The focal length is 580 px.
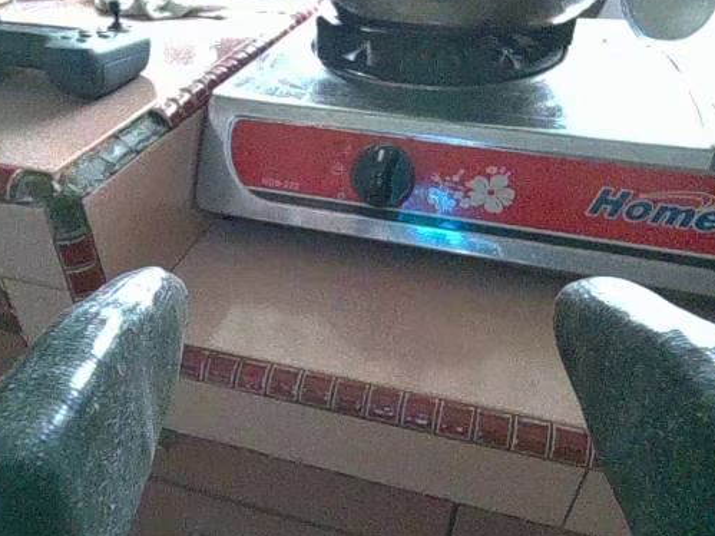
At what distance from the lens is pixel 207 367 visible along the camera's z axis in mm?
324

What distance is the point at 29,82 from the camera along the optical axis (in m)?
0.39

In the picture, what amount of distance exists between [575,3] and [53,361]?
43.6 cm

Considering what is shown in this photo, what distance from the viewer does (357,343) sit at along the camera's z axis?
13.12 inches

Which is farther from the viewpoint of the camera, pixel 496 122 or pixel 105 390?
pixel 496 122

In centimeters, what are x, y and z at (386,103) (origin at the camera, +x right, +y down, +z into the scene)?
(1.8, -10.9, 38.0)

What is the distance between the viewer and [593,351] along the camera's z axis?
0.09m

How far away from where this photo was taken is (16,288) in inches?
12.76

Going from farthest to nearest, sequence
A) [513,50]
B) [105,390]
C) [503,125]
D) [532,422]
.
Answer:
1. [513,50]
2. [503,125]
3. [532,422]
4. [105,390]

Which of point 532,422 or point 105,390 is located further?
point 532,422

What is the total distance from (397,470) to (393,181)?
169mm

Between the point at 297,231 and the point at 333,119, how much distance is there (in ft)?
0.30

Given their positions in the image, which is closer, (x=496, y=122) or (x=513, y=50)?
(x=496, y=122)

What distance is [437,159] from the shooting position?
35.6 cm

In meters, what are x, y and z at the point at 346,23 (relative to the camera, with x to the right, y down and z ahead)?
(-0.009, -0.187, 0.434)

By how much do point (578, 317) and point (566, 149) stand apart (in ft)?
0.89

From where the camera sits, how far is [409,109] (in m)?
0.37

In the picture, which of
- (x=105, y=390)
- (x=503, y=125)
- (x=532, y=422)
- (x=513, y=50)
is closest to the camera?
(x=105, y=390)

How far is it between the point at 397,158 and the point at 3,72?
0.31m

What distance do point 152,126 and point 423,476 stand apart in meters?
0.26

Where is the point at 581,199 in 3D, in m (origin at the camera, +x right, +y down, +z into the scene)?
(0.129, -0.040, 0.340)

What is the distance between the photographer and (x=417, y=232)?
14.33 inches

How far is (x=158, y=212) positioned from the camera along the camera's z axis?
14.32 inches
